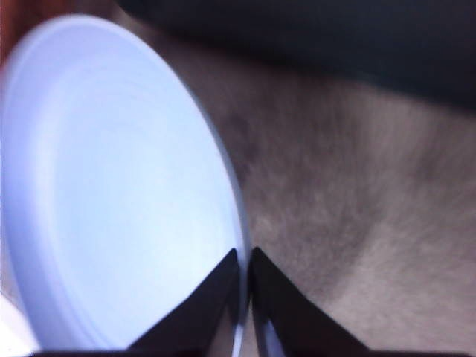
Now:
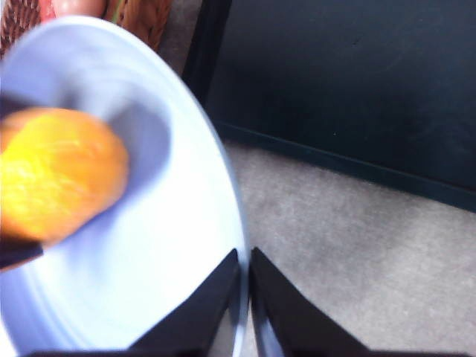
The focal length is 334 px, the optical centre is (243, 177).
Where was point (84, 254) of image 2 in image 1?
out of view
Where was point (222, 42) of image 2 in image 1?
out of view
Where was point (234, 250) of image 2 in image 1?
on the gripper
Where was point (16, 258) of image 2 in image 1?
out of view
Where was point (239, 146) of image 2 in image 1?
[196, 42]
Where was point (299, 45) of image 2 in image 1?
out of view
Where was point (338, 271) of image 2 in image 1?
[313, 199]
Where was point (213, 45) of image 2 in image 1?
out of view
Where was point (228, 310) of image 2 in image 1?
on the gripper
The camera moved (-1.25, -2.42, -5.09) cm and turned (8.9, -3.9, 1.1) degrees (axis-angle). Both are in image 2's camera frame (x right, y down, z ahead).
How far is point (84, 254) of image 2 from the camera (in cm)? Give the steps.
In image 1: out of view, so can't triangulate
Depth by eye ≈ 18.0 cm
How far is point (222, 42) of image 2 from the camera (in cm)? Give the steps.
In image 1: out of view, so can't triangulate
Depth by eye ≈ 28.2 cm
